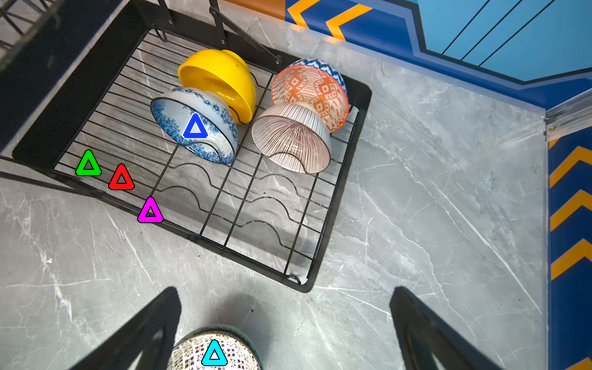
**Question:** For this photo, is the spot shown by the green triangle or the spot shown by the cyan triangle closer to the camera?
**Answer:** The spot shown by the cyan triangle.

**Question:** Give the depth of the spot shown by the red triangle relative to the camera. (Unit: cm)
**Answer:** 32.8 cm.

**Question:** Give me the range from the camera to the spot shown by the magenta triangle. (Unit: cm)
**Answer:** 31.9 cm.

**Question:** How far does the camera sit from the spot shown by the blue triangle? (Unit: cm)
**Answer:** 32.3 cm.

